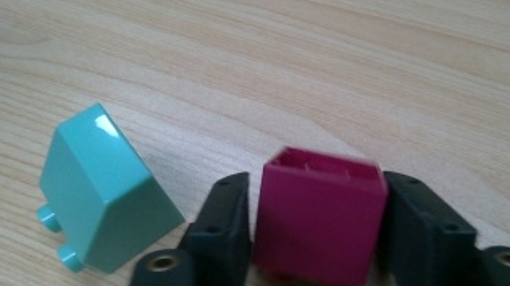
Measured side to side, is the magenta block near [318, 218] larger than 7 cm? no
How far are the magenta block near [318, 218] and the mint block near [105, 191] from each other? (in centimeters) 5.3
